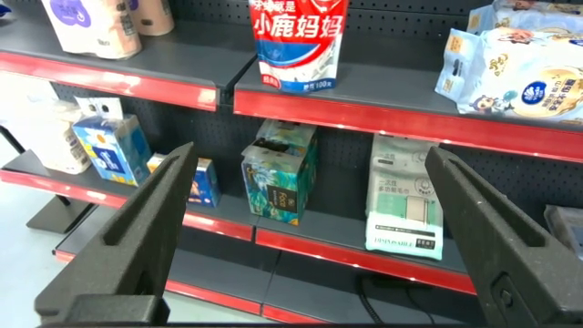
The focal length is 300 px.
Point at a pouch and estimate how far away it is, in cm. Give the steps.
Location: (299, 46)
Edges: (256, 46), (341, 46)
Apparent size = 341 − 256 = 85 px
True size ≈ 13.1 cm
Depth = focal length × true size ÷ apparent size = 300 × 13.1 ÷ 85 = 46.2 cm
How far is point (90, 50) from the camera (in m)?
0.556
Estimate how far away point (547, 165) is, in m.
0.764
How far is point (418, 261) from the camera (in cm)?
69.3
